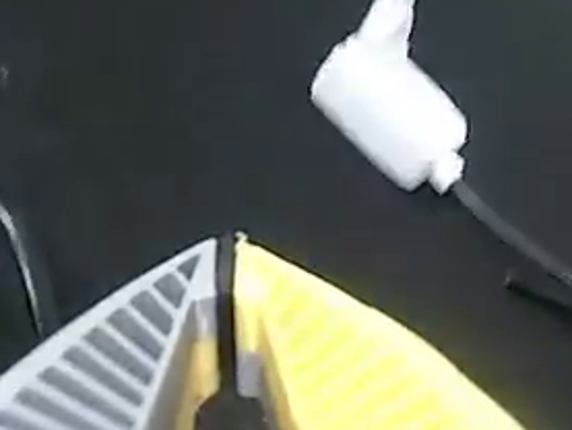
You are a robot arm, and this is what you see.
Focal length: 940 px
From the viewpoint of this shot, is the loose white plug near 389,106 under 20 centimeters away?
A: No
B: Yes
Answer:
A
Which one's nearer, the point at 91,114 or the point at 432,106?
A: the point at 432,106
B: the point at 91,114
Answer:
B
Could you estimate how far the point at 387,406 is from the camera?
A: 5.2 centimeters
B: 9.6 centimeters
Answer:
B
